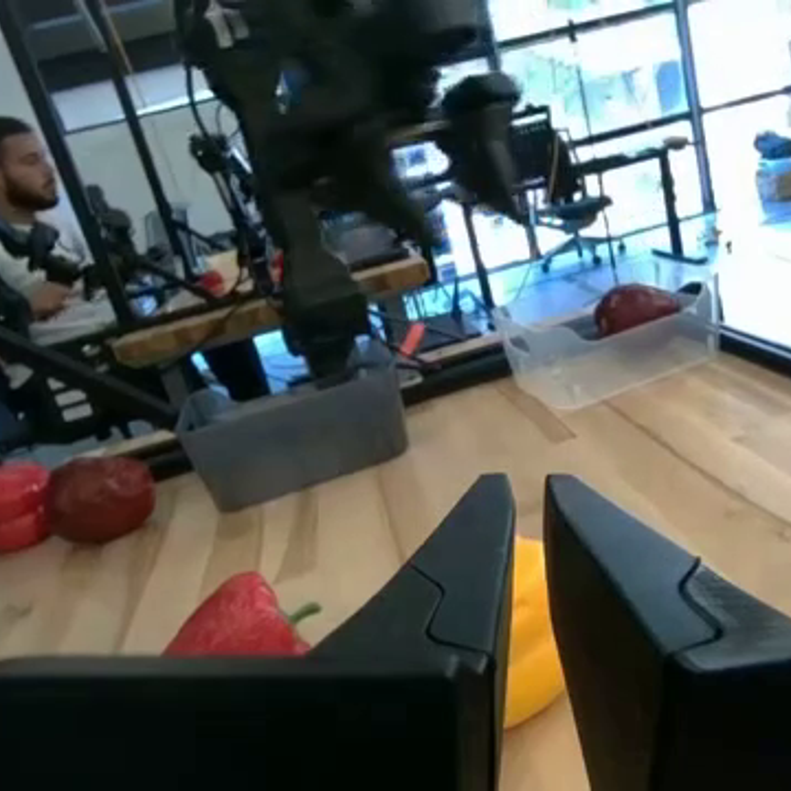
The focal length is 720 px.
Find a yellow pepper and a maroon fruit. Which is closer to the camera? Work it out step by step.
Yellow pepper: at (532, 660), depth: about 31.7 cm
Maroon fruit: at (104, 486), depth: about 61.1 cm
Depths: 31.7 < 61.1
Answer: yellow pepper
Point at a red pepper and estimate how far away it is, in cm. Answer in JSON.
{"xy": [240, 625], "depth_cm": 34.6}
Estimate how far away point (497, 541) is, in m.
0.082
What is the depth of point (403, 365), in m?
0.786
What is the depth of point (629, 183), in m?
3.819
